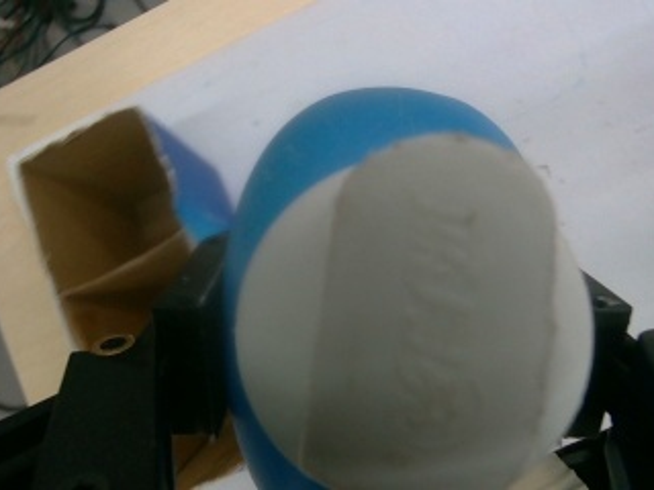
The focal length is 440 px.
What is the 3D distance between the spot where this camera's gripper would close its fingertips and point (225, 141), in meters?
0.381

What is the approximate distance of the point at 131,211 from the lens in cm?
44.6

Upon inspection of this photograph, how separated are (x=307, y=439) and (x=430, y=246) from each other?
0.110 feet

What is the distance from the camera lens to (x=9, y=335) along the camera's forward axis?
1.563 ft

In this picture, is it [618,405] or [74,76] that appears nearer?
[618,405]

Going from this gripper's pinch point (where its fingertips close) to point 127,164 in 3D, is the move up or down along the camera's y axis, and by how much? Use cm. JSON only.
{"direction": "up", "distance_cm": 7.5}

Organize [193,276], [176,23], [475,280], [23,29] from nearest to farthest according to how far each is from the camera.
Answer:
[475,280], [193,276], [176,23], [23,29]

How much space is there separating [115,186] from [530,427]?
41.1 centimetres

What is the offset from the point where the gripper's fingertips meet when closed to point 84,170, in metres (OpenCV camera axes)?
(-0.204, -0.066, 0.239)

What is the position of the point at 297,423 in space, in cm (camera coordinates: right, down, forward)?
(-0.4, 2.6, 6.5)

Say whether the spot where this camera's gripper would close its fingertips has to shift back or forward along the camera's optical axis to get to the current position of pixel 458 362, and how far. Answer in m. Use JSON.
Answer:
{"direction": "back", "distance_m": 0.050}

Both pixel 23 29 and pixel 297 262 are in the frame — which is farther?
pixel 23 29

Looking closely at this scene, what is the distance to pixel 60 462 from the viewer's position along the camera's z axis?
0.168 feet

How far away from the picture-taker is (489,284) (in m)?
0.062

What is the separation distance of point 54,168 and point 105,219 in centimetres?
7.0

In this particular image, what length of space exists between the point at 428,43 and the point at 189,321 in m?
0.446

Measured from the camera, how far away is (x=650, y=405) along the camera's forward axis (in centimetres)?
6.6

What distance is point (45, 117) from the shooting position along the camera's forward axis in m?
0.495

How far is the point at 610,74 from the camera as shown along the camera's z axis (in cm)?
42.5

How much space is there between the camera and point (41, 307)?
0.474m

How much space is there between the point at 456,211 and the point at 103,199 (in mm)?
408

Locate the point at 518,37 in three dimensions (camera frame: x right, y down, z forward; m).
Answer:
(0.189, -0.205, 0.436)

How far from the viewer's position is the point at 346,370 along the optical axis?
2.49 inches

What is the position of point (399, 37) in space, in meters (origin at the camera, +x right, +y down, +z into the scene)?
(0.074, -0.210, 0.447)

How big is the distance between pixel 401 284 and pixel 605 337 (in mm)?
43

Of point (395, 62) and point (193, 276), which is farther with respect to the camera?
point (395, 62)

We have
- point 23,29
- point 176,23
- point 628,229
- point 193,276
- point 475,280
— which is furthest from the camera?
point 23,29
